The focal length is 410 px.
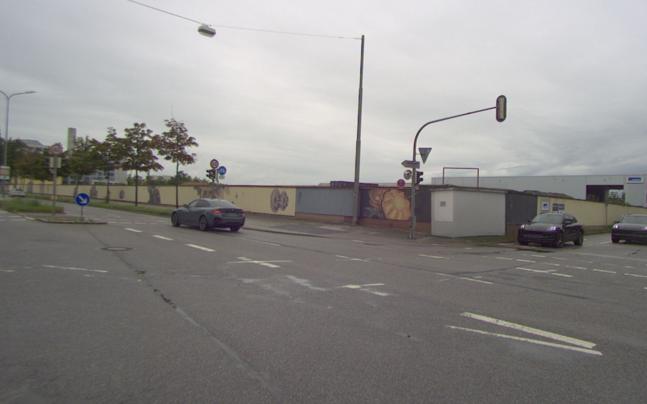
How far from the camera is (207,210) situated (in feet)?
62.1

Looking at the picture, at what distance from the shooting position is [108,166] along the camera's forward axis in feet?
141

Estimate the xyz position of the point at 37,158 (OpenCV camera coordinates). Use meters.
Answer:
(-46.62, -6.83, 68.46)

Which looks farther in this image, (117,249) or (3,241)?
(3,241)

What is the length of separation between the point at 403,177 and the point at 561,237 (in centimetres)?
804

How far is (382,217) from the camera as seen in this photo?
2424 cm

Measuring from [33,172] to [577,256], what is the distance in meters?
77.6

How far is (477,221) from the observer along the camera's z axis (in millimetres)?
20972

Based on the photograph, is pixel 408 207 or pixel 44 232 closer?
pixel 44 232

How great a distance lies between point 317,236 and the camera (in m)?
18.8

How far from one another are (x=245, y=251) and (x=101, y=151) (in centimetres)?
3663

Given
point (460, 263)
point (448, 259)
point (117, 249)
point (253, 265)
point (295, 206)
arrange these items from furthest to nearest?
1. point (295, 206)
2. point (448, 259)
3. point (460, 263)
4. point (117, 249)
5. point (253, 265)

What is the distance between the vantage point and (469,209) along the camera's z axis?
2089 cm

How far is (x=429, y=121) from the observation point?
19.2m

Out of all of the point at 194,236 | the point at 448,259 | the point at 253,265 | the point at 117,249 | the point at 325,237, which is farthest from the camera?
the point at 325,237

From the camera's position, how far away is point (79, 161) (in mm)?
53206

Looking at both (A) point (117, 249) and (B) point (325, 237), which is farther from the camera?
(B) point (325, 237)

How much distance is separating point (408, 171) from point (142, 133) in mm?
26665

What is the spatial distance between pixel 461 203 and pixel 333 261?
12469 mm

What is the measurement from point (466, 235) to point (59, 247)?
56.8 ft

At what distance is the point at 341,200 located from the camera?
26.6 m

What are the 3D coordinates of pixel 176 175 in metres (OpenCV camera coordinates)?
(-10.81, -1.89, 30.76)

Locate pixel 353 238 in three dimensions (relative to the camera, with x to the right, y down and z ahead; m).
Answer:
(1.41, 1.60, 18.94)
